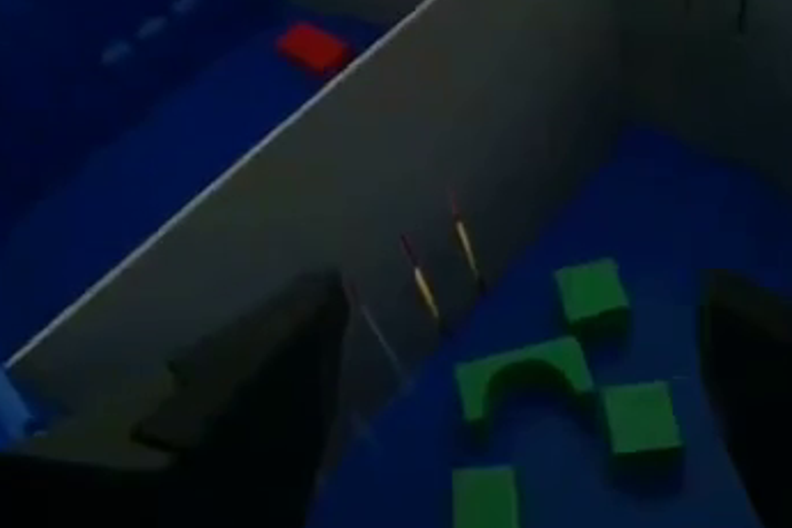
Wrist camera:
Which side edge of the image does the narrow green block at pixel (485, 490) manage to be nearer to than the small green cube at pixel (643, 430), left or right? left
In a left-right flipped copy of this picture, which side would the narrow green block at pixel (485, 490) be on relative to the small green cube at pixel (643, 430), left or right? right
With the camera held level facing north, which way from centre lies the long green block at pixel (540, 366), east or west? east
